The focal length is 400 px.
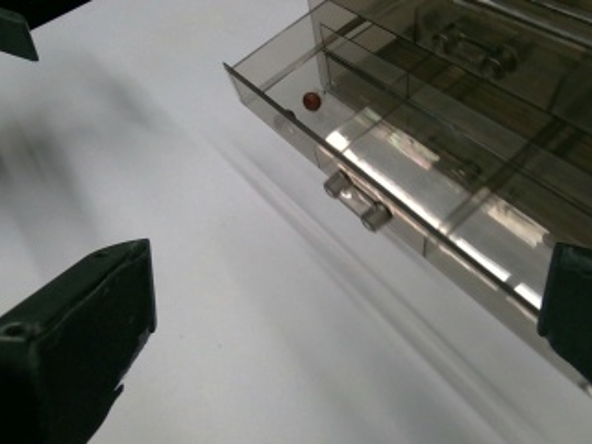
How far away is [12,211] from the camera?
296 millimetres

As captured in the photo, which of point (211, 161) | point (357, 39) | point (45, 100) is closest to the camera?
point (357, 39)

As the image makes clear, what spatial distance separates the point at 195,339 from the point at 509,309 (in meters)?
0.152

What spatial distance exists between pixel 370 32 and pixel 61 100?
11.22 inches

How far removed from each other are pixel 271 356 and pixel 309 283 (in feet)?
0.138

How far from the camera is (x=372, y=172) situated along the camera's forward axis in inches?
9.55

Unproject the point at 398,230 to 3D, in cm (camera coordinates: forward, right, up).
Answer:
(17.6, 4.5, -0.4)

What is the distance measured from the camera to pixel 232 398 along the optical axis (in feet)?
0.636

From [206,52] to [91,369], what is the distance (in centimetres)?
33.6

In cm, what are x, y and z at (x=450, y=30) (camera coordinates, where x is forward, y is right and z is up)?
(17.4, 6.8, 8.4)

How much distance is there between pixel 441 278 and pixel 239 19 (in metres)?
0.299

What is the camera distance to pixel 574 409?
6.39 inches

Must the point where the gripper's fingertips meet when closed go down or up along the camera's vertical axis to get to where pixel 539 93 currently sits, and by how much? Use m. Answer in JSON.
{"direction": "up", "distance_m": 0.059}

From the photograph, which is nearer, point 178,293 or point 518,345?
point 518,345

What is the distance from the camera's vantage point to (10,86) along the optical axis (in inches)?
15.30

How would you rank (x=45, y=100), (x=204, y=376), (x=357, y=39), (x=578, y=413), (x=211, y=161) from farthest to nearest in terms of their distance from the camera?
(x=45, y=100) → (x=211, y=161) → (x=357, y=39) → (x=204, y=376) → (x=578, y=413)

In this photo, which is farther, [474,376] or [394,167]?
[394,167]

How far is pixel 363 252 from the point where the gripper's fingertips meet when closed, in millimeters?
111

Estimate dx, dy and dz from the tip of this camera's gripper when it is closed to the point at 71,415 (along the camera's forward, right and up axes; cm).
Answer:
(-5.1, -4.5, -2.3)

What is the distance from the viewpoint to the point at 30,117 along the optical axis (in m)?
0.354

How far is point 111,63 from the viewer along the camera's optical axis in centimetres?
37.2

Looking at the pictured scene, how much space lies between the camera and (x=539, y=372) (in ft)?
0.563

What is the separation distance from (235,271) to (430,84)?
0.145 meters

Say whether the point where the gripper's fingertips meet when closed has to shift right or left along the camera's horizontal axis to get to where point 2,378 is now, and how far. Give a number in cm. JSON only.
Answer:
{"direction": "left", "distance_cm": 5.1}

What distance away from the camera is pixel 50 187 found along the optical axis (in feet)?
0.987

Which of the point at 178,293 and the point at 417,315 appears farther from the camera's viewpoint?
the point at 178,293

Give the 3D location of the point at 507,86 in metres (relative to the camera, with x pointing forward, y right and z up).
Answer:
(0.168, 0.090, 0.058)
